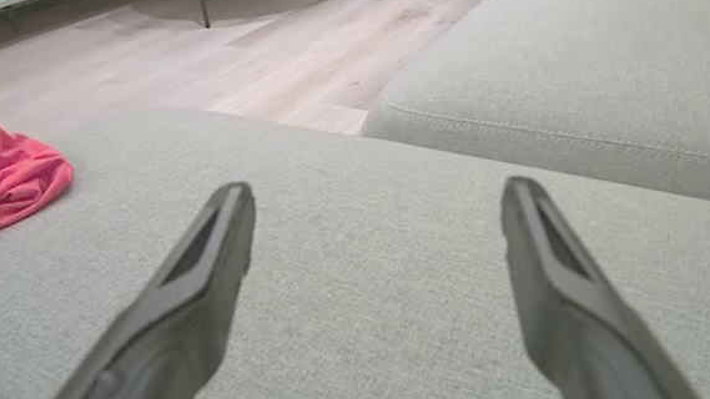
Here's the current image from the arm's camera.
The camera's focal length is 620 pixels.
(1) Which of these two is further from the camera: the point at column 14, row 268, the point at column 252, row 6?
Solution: point at column 252, row 6
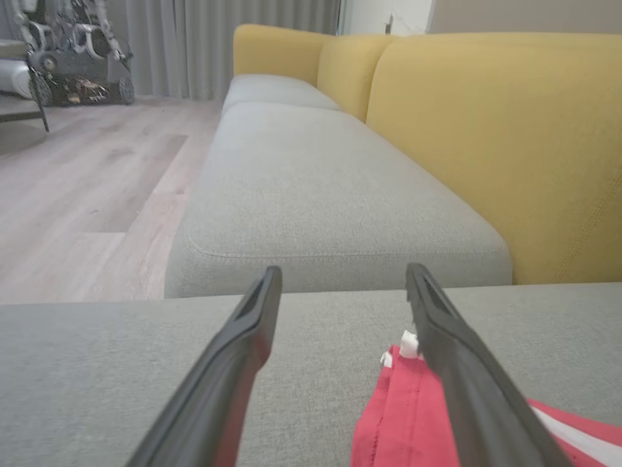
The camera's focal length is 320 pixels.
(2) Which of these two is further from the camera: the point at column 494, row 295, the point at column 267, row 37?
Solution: point at column 267, row 37
